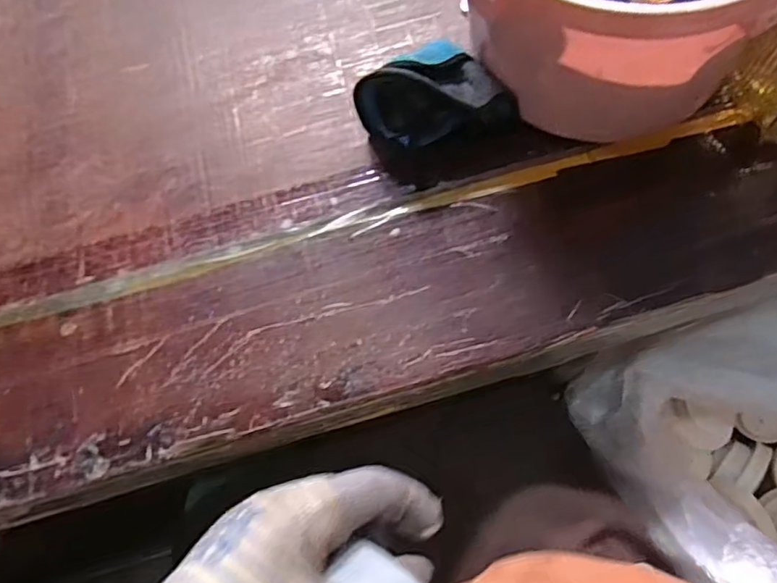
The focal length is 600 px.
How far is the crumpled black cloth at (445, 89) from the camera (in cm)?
43.2
